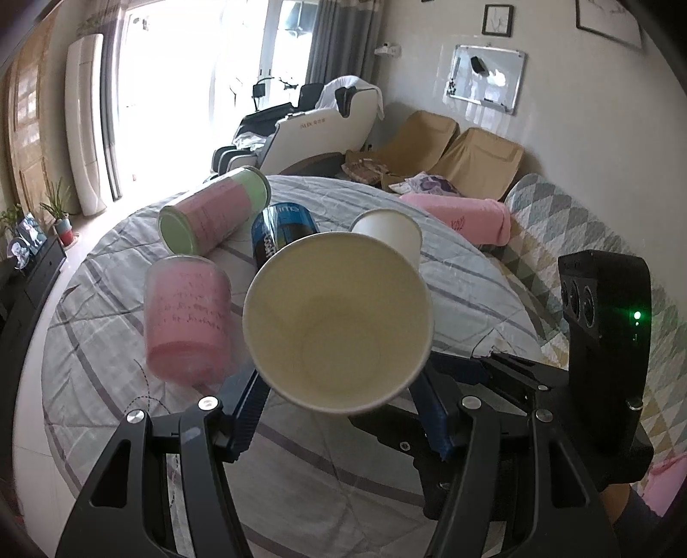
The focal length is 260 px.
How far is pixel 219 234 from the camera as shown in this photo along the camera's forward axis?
9.64 inches

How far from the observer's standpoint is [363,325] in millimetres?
112

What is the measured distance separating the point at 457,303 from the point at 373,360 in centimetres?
17.6

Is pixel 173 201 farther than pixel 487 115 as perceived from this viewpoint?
No

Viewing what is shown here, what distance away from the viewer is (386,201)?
409 millimetres

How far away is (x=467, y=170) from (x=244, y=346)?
5.004 ft

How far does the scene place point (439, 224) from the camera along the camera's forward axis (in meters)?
0.383

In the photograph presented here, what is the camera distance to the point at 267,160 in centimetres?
144.8

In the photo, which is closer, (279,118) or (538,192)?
(538,192)

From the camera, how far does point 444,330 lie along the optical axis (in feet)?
0.709

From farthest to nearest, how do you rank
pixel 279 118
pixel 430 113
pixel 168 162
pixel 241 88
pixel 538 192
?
1. pixel 168 162
2. pixel 241 88
3. pixel 279 118
4. pixel 430 113
5. pixel 538 192

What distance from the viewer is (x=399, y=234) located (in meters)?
0.219

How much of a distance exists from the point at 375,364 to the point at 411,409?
83mm

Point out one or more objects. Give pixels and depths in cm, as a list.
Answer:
- white paper cup (339, 322): 11.4 cm
- pink towel (464, 215): 88.7 cm

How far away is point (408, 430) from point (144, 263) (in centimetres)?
28.1

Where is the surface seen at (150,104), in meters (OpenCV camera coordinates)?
(-1.962, -1.863, 1.756)

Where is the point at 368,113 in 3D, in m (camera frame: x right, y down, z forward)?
(0.234, -1.275, 1.697)

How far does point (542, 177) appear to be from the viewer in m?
0.916
